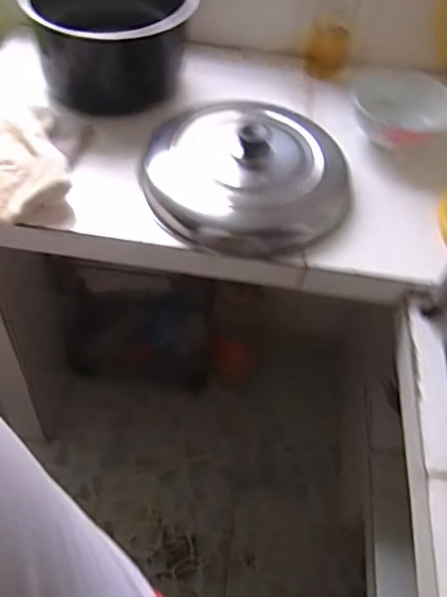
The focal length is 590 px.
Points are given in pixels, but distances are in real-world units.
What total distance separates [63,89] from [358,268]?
1.688 ft

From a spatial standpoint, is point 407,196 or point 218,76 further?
point 218,76

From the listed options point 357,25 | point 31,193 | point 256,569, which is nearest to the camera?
point 31,193

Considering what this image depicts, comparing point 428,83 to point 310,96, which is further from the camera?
point 310,96

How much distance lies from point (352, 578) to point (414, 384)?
740 millimetres

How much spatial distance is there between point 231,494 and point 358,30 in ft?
3.246

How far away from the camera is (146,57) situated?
817mm

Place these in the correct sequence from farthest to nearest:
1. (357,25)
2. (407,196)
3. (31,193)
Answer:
(357,25) > (407,196) > (31,193)

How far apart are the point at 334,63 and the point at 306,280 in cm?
42.4

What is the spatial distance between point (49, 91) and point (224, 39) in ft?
0.970

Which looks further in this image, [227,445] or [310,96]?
[227,445]

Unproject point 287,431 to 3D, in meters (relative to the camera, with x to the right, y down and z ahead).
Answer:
(0.149, 0.319, 1.458)

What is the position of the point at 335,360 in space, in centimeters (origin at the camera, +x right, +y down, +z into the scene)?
(27.1, 15.2, 150.1)

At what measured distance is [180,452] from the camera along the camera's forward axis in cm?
136.5

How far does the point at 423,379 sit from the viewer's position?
669 millimetres

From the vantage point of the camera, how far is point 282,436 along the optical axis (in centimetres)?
145.2

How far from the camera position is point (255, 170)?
2.452 ft

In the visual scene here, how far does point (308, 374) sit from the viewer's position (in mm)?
1507

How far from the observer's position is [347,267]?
2.335 feet

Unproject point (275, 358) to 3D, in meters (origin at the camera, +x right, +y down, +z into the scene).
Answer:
(0.129, 0.153, 1.547)

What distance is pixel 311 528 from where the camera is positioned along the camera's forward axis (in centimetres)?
132.0

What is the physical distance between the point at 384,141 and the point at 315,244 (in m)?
0.203

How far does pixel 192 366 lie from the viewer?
1544 millimetres
